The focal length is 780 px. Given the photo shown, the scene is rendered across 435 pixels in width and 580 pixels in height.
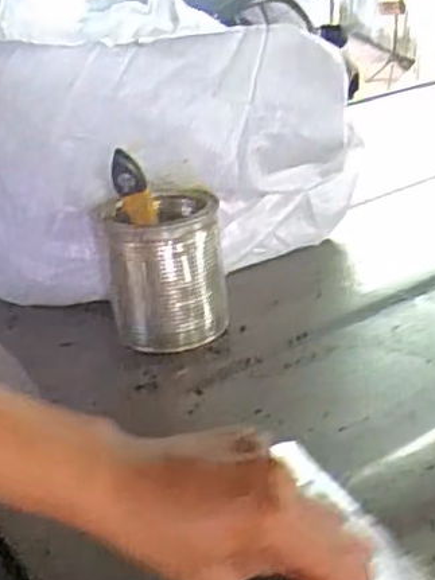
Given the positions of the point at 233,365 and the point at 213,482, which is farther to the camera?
the point at 233,365

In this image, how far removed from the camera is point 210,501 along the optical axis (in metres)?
0.348

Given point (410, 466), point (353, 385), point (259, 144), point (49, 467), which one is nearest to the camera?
point (49, 467)

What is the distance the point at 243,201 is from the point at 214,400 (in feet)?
0.664

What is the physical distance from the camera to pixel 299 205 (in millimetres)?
773

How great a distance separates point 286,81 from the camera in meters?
0.638

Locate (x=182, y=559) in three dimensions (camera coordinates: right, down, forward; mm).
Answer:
(-16, 124, 351)

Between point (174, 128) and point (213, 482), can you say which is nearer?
point (213, 482)

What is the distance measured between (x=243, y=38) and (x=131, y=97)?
0.345 ft

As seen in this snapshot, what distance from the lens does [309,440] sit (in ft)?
1.749

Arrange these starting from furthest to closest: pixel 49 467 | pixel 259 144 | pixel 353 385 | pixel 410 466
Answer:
pixel 259 144 > pixel 353 385 > pixel 410 466 > pixel 49 467

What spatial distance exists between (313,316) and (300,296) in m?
0.037

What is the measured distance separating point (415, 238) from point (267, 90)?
3.367ft

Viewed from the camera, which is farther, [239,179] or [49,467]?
[239,179]

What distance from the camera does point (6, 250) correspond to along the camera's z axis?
704mm

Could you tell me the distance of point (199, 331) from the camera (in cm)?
64.3

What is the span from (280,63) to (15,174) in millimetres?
242

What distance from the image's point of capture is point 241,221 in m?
0.730

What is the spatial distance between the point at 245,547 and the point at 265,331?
0.320 metres

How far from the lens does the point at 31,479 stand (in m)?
0.341

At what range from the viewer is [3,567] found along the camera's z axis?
438 mm

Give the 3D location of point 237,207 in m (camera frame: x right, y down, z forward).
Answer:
(0.017, -0.072, 0.706)

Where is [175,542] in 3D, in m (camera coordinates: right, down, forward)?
(-0.019, 0.115, 0.348)
